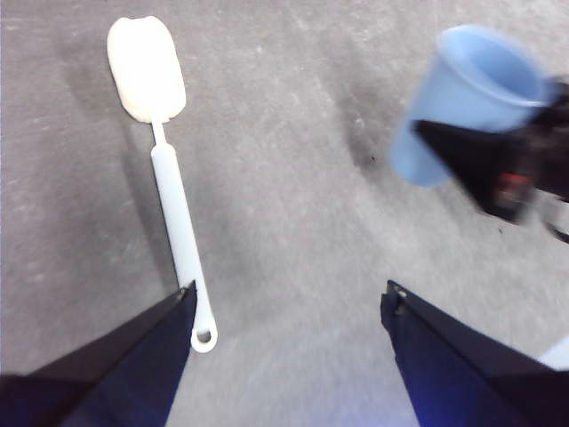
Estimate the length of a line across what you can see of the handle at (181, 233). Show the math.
Real size: about 17.8 cm
Edge pixels: (161, 138), (207, 352)
Apparent size = sqrt((207 - 161)^2 + (352 - 138)^2) = 219 px
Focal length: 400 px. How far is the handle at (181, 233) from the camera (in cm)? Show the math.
Depth = focal length * real size / apparent size = 400 * 17.8 / 219 = 32.5 cm
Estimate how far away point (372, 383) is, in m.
0.33
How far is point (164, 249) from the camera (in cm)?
32.5
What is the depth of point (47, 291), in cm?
28.7
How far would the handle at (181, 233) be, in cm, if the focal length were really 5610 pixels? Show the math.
Depth = focal length * real size / apparent size = 5610 * 17.8 / 219 = 456.0 cm
